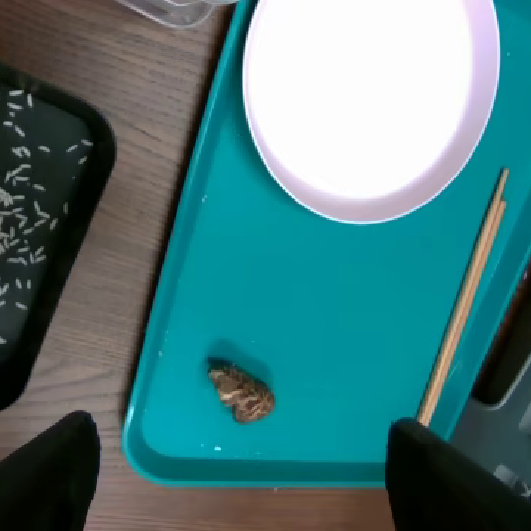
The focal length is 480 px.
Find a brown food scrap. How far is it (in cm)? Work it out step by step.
Position in the image: (245, 393)
Edges: (221, 362), (262, 417)
Apparent span = √((262 − 221)² + (417 − 362)²) = 69 px
Physical span ≈ 4.9 cm
Depth = focal length × physical span ÷ apparent span = 480 × 4.9 ÷ 69 = 34.1 cm
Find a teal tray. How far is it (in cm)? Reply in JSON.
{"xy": [307, 297], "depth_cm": 36.2}
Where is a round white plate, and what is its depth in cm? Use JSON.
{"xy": [372, 71], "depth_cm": 31.7}
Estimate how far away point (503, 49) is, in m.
0.349
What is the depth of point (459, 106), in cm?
34.2
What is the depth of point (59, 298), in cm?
30.2
